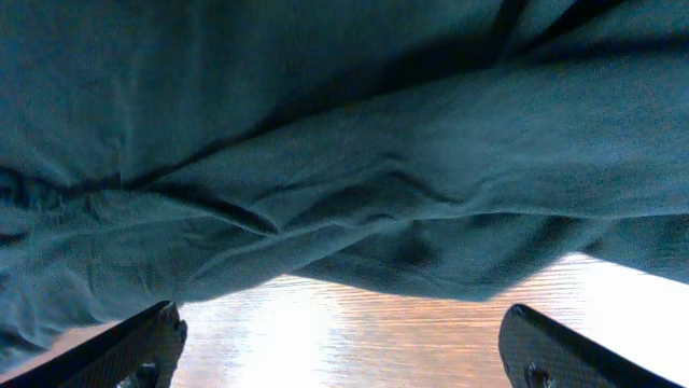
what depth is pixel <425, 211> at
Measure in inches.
6.3 inches

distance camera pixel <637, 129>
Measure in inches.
4.6 inches

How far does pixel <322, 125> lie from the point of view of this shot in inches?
6.6 inches

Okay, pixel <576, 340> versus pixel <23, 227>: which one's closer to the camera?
Pixel <576, 340>

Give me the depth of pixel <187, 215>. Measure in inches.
8.5 inches

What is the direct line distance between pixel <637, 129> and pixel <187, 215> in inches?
8.7 inches

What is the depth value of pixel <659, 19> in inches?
4.4 inches

